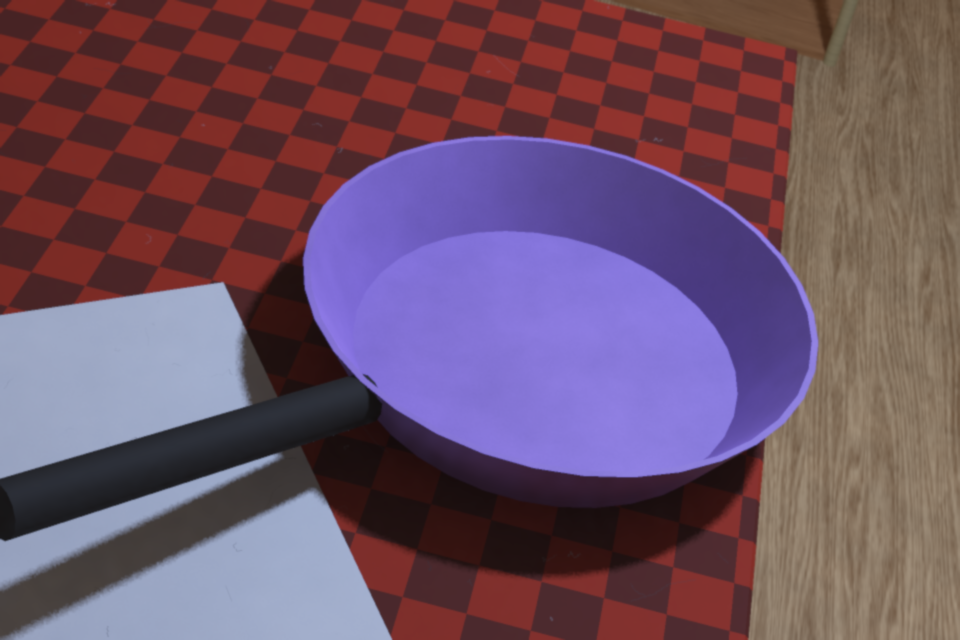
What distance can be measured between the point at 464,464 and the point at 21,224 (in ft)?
0.866

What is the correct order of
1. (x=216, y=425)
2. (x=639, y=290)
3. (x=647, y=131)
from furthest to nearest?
(x=647, y=131)
(x=639, y=290)
(x=216, y=425)

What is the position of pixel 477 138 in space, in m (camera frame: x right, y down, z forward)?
(-0.001, -0.093, 0.822)

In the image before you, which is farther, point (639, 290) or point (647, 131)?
point (647, 131)

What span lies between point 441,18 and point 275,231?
24.7 centimetres

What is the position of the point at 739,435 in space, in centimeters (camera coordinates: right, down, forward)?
(11.7, 5.2, 72.3)

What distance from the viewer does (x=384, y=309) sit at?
77.2cm

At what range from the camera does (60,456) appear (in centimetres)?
67.1

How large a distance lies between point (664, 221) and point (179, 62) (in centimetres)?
29.5

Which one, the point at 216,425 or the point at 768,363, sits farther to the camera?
the point at 768,363

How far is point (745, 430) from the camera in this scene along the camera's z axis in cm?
72.3

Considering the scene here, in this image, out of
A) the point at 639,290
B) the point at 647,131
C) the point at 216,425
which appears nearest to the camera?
the point at 216,425

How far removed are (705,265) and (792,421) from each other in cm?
100.6

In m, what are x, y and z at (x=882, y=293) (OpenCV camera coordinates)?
(0.498, -0.033, 1.990)

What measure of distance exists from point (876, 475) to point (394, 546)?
1.171 metres

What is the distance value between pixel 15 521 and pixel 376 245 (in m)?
0.280

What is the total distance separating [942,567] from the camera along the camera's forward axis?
5.409 ft

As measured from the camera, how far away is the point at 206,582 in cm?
63.3

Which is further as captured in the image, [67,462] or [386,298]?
[386,298]

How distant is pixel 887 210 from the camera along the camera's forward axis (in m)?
2.132

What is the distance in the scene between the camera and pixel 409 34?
3.200 ft

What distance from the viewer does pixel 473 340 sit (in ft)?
2.511

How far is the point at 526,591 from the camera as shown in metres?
0.659
